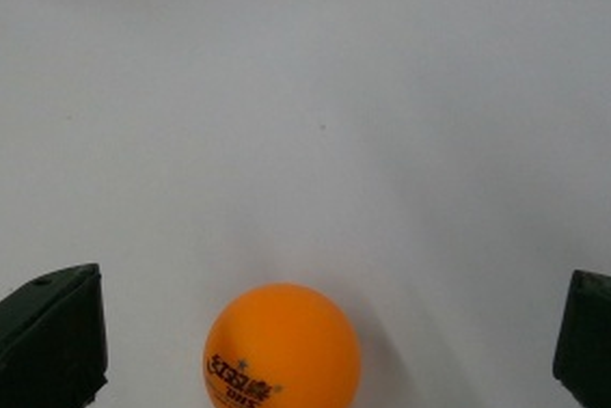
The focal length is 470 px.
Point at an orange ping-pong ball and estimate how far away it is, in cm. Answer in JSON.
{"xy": [283, 363], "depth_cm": 10.5}
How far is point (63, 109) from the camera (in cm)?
19.5
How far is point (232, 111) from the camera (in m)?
0.181
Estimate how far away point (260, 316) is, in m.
0.112
